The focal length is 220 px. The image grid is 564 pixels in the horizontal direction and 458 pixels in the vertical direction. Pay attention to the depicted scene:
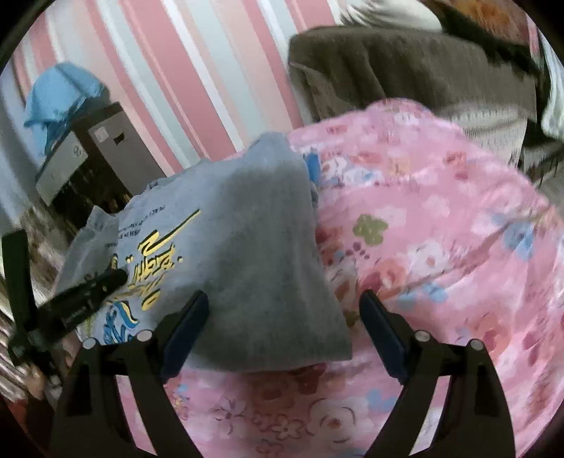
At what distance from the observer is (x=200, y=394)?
0.346 feet

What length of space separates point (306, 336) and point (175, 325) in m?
0.062

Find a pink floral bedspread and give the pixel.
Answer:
(440,247)

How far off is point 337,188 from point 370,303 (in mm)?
125

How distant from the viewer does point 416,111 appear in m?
0.256

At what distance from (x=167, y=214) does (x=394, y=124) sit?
0.304 meters

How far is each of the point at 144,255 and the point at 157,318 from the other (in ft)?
0.339

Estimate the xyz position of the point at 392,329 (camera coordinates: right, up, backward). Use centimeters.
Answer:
(4.5, -4.0, -7.3)

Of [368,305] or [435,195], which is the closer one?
[368,305]

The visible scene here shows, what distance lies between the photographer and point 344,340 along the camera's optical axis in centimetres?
9.8

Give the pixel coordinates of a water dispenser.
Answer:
(88,155)

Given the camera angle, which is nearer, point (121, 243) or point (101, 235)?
point (121, 243)

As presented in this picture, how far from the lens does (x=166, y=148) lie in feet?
2.417

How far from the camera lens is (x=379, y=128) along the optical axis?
0.249m

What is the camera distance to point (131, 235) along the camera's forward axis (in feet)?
0.692

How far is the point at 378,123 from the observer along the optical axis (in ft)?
0.844

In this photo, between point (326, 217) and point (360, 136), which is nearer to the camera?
point (326, 217)

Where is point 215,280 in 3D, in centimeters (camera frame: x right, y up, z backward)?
(-4.1, -3.0, -12.5)

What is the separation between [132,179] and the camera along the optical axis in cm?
58.4
